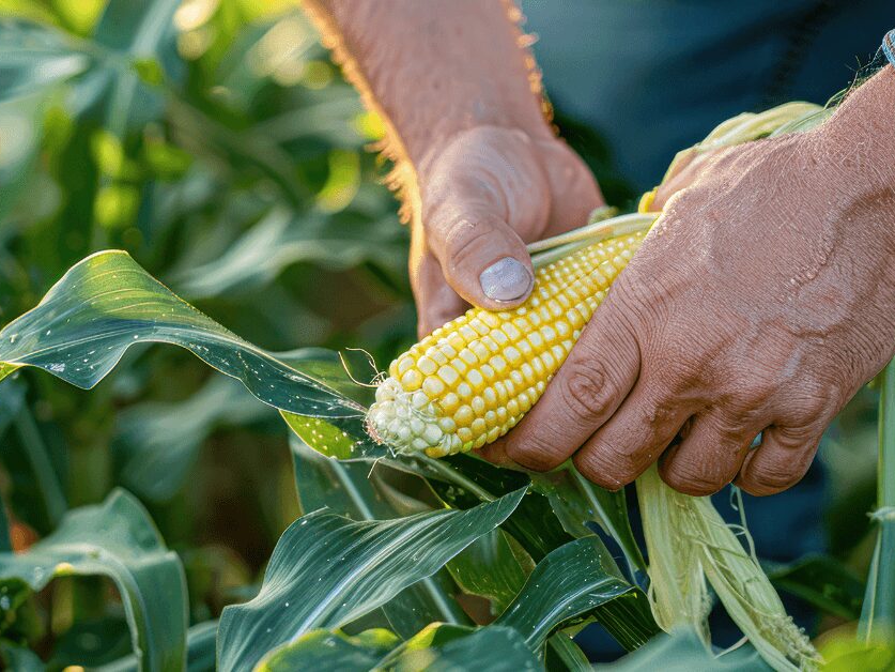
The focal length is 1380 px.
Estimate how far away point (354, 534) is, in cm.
49.7
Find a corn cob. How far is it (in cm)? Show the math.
Position in the image: (531, 334)
Edges: (389, 446), (805, 103)
Span in pixels = sqrt((805 - 389)**2 + (446 - 103)**2) = 539 px
Real span ~ 19.0 cm
Depth = focal length * real span / span in pixels = 1380 * 19.0 / 539 = 48.6 cm
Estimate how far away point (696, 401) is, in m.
0.489
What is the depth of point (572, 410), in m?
0.490
